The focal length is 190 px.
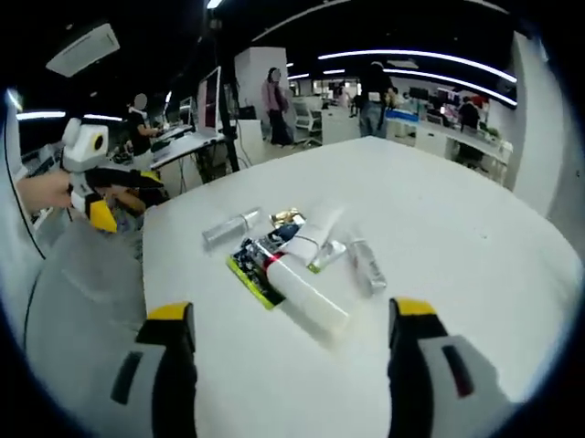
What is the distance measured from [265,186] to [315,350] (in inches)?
16.67

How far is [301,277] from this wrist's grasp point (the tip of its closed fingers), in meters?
0.091

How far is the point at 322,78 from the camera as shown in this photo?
413.2cm

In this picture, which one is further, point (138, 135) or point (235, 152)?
point (138, 135)

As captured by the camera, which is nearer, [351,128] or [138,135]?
[138,135]

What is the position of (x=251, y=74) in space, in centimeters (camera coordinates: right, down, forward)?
(-88.9, -329.9, 342.5)

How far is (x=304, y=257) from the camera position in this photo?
10.18 inches

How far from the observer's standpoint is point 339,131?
2.570 m

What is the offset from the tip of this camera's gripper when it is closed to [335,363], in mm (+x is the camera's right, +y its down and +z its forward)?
(36, 101, 30)

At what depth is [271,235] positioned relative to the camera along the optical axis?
33.0cm

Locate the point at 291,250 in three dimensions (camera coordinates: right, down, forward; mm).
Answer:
(1, 46, 266)

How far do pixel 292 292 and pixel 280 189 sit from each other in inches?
12.67

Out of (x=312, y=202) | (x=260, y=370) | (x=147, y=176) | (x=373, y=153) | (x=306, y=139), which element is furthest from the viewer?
(x=306, y=139)

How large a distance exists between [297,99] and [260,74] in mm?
1567

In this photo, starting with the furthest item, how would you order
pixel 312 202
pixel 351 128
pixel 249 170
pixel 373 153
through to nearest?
pixel 351 128
pixel 373 153
pixel 249 170
pixel 312 202

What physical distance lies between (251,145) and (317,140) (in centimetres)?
166.9

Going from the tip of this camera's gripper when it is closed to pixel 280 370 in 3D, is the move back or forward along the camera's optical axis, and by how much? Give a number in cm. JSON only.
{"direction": "forward", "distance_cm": 2.9}

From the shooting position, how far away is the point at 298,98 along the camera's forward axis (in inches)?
115.79

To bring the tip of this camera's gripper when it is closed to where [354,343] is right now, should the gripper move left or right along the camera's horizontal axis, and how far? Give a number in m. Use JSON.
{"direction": "right", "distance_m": 0.060}

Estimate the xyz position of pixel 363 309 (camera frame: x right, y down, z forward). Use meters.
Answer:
(0.091, 0.115, 0.208)

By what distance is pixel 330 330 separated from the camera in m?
0.191

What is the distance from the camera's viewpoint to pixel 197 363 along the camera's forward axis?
15.7cm

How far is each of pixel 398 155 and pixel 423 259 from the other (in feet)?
1.963

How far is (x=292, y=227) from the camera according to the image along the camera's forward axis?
1.141ft

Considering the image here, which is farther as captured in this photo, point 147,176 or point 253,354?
point 147,176

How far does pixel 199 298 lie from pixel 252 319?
0.089m

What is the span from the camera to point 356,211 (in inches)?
15.08
